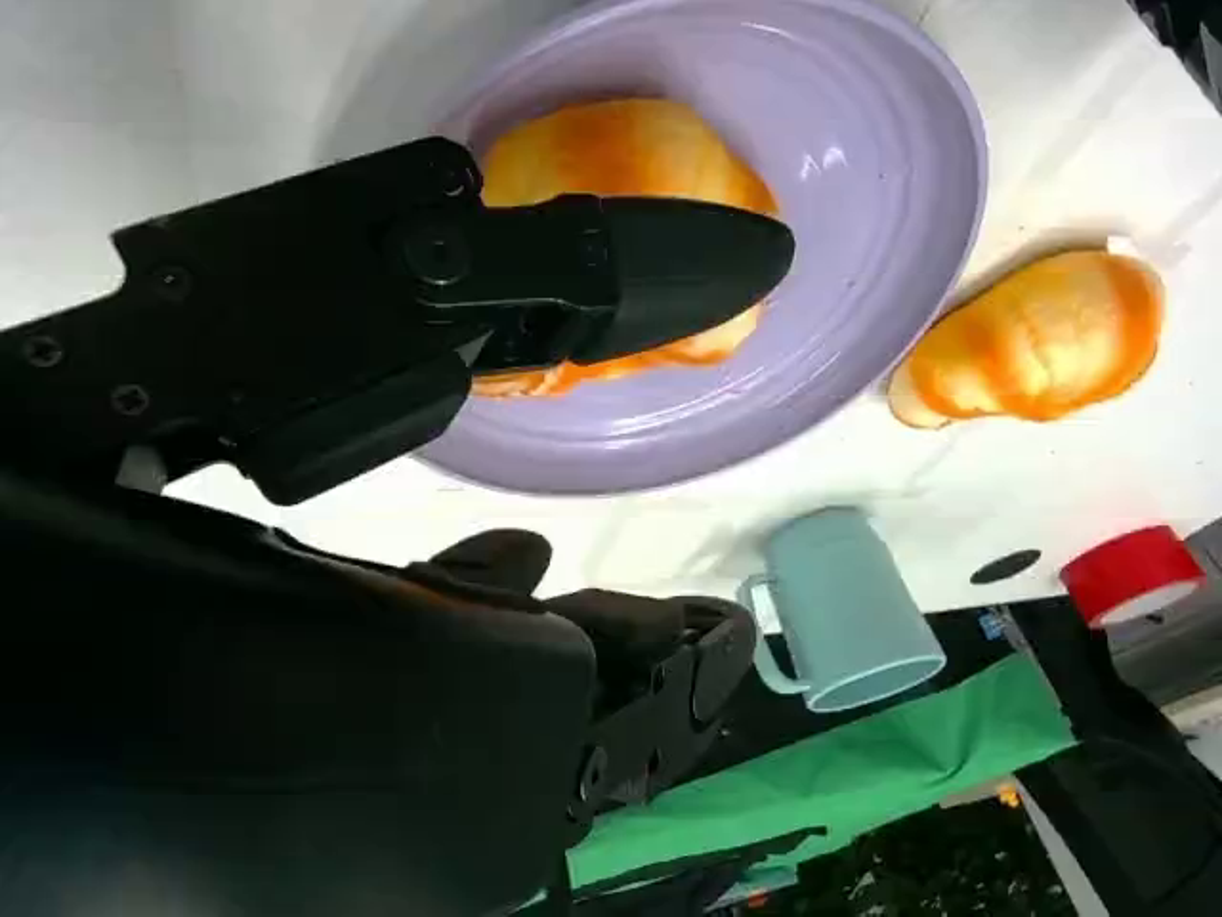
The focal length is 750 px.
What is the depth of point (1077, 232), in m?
0.283
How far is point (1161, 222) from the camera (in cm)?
29.1
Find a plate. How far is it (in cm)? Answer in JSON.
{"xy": [829, 94], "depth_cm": 20.3}
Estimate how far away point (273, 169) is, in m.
0.188
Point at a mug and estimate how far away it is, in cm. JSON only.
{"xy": [863, 644], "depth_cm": 39.4}
